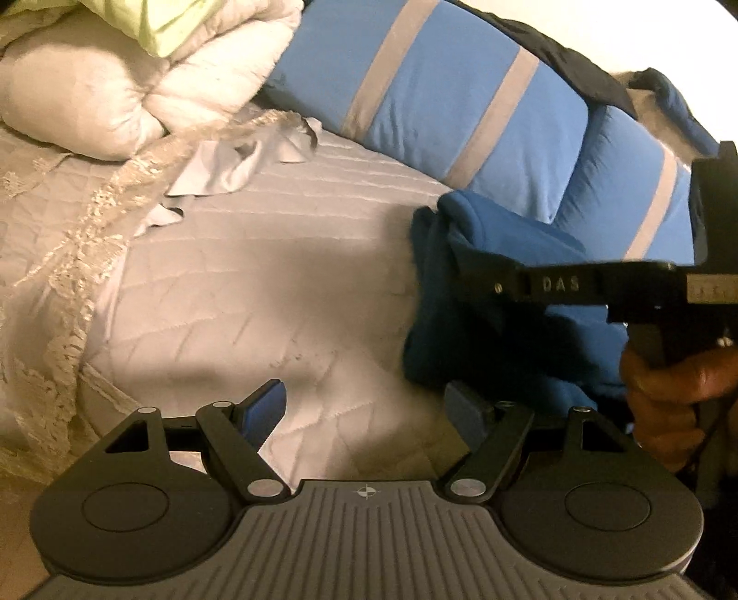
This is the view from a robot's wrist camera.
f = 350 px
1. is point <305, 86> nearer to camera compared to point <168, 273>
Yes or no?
no
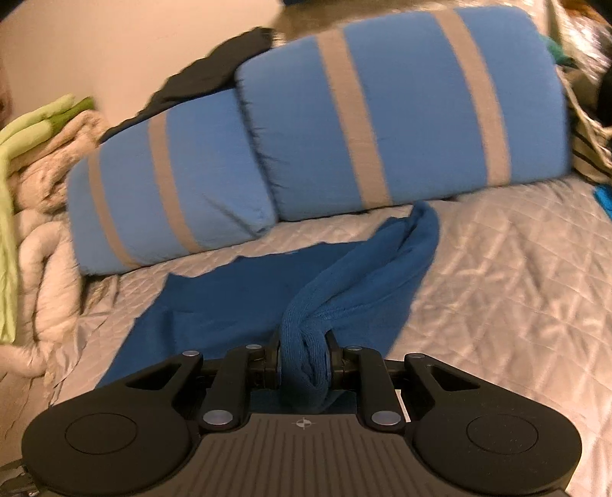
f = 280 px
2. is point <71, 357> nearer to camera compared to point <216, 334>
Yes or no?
no
